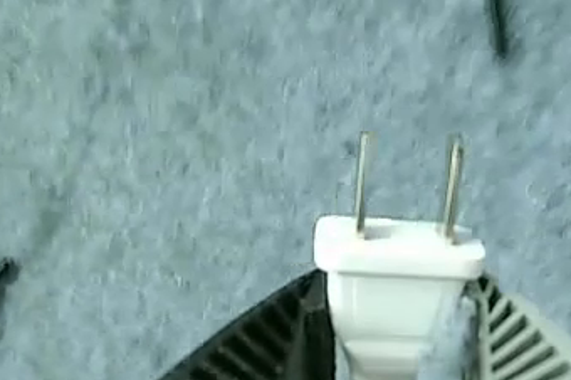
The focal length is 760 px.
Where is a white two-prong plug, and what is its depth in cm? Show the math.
Location: (400, 273)
Edge pixels: (329, 306), (463, 285)
Span in pixels = sqrt((463 - 329)^2 + (306 - 285)^2) = 136 px
Real span ≈ 2.1 cm
Distance from the camera = focal length * real span / span in pixels = 760 * 2.1 / 136 = 11.7 cm
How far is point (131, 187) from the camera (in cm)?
23.4
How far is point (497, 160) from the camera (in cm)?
21.2
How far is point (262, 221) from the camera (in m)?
0.228
